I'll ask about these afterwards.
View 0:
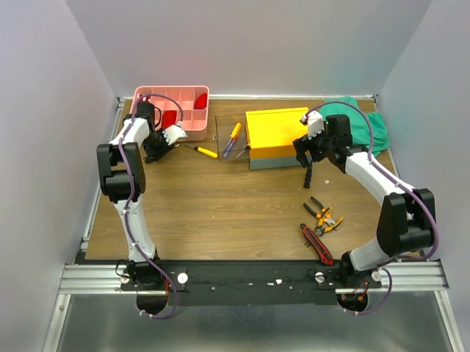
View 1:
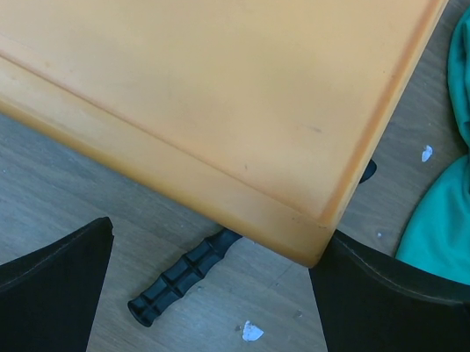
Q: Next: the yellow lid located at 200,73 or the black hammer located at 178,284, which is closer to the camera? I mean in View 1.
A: The yellow lid.
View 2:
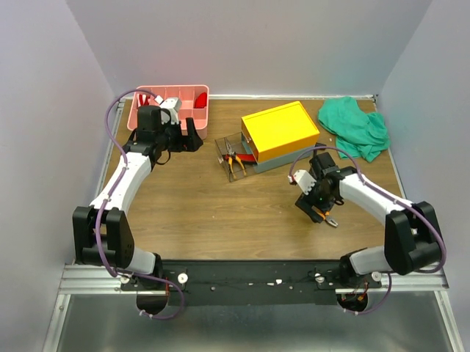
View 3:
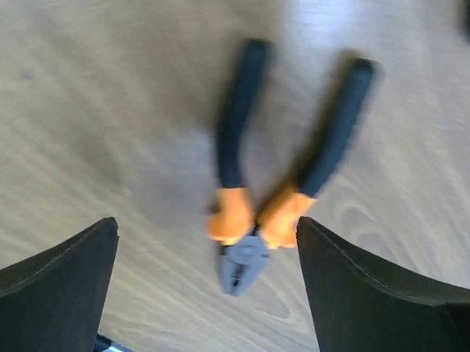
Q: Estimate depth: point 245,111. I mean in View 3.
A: 13.1 cm.
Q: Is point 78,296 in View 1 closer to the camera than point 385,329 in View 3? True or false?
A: False.
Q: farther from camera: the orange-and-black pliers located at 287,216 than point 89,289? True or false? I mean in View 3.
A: True.
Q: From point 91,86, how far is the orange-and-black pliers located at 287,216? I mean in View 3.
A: 10.0 cm.
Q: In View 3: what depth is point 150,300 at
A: 21.8 cm.
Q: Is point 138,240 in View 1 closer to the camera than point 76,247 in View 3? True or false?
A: False.
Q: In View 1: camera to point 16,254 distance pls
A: 23.4 cm.
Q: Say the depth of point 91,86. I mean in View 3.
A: 12.8 cm.
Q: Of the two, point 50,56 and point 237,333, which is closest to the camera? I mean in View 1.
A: Point 50,56.
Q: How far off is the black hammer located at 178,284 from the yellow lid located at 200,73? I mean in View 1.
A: 17.6 cm.
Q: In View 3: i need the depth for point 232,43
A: 12.3 cm.
